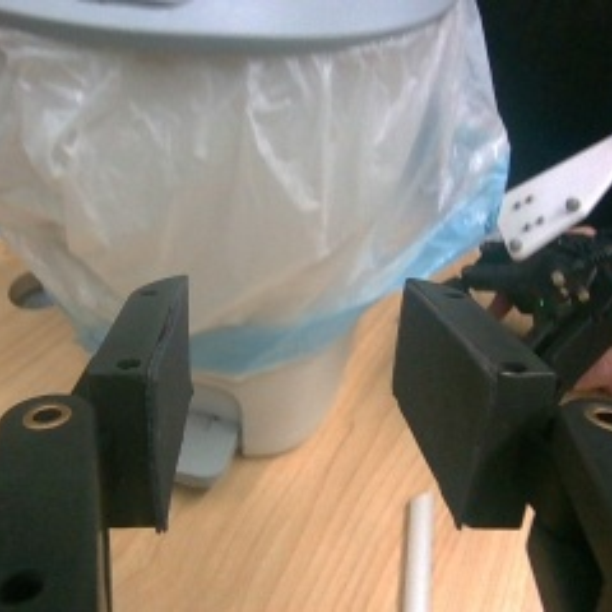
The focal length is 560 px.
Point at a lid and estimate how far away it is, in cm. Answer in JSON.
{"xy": [291, 29], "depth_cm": 15.2}
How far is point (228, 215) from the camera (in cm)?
17.9
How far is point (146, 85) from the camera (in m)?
0.16
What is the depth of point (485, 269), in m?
0.38
